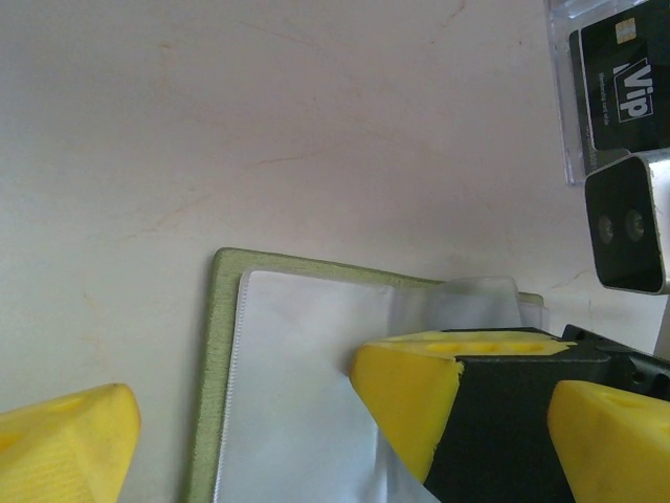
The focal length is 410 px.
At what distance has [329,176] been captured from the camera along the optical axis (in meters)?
0.153

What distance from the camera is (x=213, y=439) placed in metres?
0.126

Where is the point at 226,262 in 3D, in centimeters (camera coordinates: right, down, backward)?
(-3.5, 0.4, -13.1)

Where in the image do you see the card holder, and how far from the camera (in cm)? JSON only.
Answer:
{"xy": [298, 356], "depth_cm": 14.2}

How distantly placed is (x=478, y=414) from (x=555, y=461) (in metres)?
0.021

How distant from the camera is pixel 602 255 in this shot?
143mm

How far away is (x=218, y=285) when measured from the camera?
5.10 inches

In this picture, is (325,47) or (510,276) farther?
(510,276)

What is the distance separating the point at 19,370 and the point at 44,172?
2.03 inches

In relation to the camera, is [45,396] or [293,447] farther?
[293,447]

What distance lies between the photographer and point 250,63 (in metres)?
0.140

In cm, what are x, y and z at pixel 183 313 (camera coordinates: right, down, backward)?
(-4.6, 1.9, -12.4)

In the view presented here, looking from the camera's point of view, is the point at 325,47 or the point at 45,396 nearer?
the point at 45,396

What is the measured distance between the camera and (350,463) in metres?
0.149

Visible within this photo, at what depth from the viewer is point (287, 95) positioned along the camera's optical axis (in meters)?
0.146

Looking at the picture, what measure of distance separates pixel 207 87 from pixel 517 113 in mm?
159

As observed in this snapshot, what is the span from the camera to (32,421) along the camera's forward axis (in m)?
0.074

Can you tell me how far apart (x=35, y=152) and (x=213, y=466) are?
4.04 inches
